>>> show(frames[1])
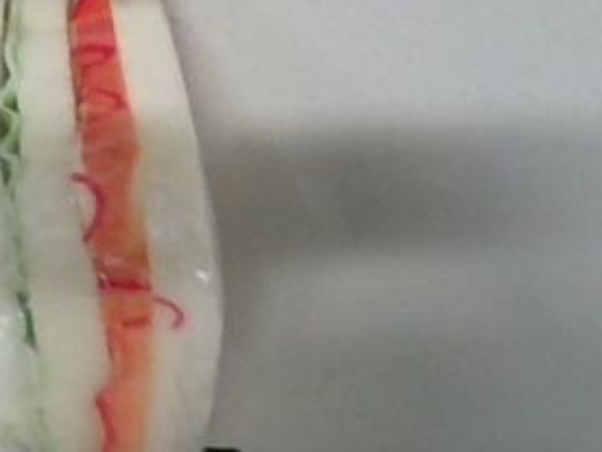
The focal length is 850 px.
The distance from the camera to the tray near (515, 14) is 20.8 centimeters.
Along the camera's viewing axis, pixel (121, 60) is 16.7 centimeters out.
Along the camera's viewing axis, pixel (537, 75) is 21.2 centimeters out.
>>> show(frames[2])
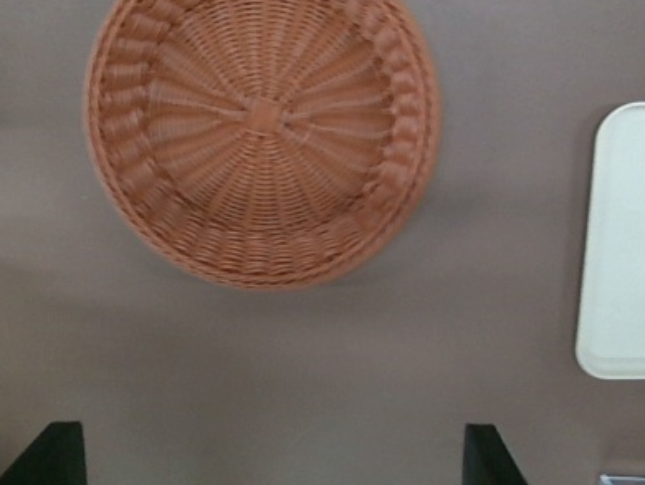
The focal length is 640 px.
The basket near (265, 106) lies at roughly 56.0 centimeters from the camera.
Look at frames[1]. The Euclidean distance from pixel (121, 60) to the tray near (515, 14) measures 9.6 centimeters.
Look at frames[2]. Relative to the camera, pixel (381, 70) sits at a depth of 54.4 centimeters.
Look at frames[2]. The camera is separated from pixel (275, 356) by 64.6 centimeters.
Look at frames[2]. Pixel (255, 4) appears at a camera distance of 53.7 centimeters.
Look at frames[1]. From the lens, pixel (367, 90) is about 20.7 centimeters away.
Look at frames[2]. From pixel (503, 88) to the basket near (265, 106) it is 21.0 centimeters.
